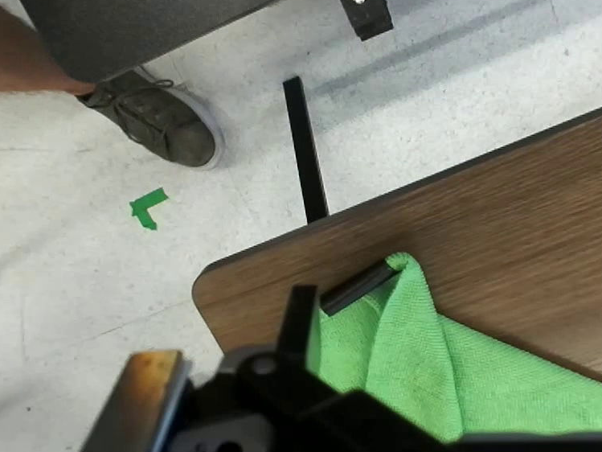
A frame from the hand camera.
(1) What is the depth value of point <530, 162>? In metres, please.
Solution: 0.314 m.
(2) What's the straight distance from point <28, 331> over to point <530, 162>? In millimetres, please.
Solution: 1179 mm.
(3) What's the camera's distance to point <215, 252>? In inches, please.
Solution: 44.9 in.
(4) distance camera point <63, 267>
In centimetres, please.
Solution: 119.8 cm.
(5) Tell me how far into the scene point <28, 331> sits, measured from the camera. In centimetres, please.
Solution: 125.7 cm.
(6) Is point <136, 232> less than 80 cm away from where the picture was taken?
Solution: Nope.
